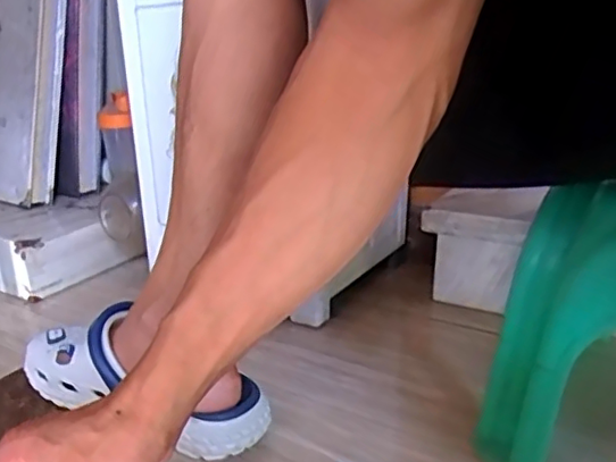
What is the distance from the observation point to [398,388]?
681 mm

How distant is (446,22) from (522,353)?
281 mm

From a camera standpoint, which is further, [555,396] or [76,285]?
[76,285]

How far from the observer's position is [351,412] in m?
0.635

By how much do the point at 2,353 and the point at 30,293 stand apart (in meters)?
0.096

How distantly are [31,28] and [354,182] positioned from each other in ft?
2.692

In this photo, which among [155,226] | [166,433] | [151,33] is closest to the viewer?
[166,433]

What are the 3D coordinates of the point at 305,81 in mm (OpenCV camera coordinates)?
(-4, -82, 376)

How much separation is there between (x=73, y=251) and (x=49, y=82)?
0.980 feet

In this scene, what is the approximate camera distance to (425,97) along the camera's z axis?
380mm

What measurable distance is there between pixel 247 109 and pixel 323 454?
1.016 feet

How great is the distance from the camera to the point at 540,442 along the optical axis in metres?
0.502

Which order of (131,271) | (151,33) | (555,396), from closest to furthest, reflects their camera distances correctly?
(555,396) < (151,33) < (131,271)

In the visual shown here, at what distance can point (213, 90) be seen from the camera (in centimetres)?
51.4

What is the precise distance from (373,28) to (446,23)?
0.121ft

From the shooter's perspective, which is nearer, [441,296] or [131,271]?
[441,296]

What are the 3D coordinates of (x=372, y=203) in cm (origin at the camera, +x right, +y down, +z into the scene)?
(3.5, -1.4, 38.4)

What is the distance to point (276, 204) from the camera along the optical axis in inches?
14.57

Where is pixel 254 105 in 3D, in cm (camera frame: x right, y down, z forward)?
(-4.4, -9.6, 51.3)

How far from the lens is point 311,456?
57.2 centimetres

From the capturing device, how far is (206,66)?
1.691 ft

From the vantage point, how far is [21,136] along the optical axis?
1.017 meters

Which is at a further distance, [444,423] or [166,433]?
[444,423]
